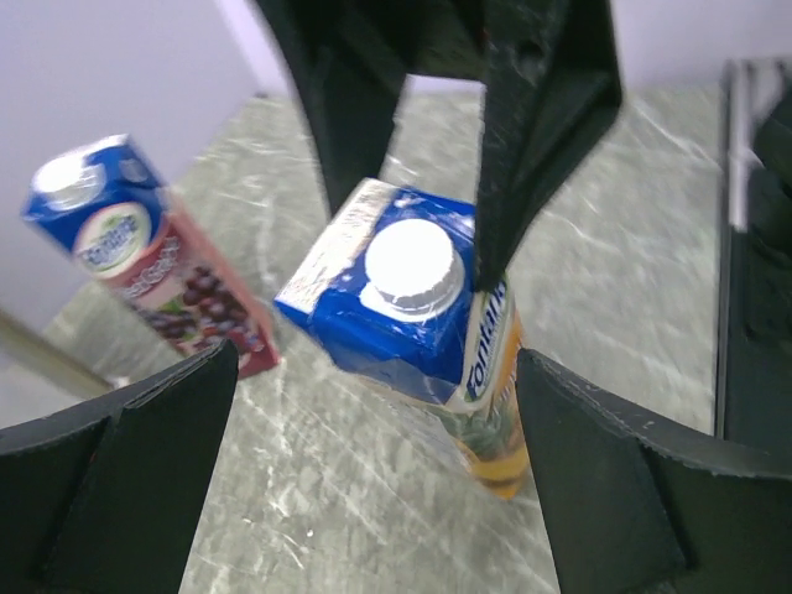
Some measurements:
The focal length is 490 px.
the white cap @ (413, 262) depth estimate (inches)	6.0
